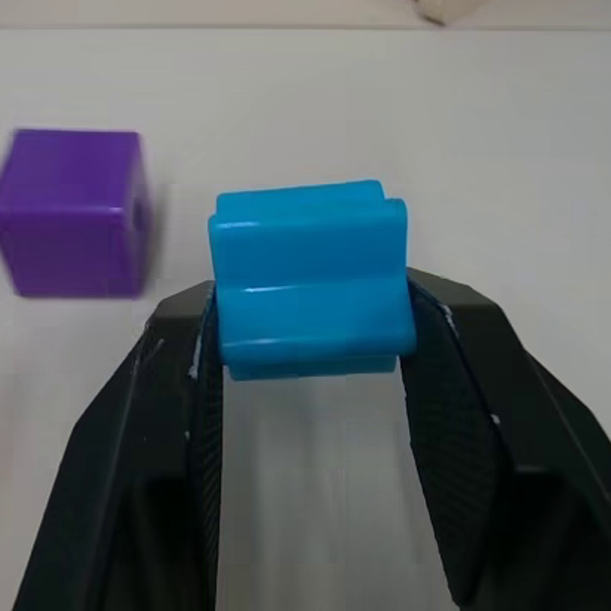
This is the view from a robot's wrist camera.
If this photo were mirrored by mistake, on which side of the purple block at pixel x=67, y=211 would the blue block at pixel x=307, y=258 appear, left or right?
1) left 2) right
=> 1
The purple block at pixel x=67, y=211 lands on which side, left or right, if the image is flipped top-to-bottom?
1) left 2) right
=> 1
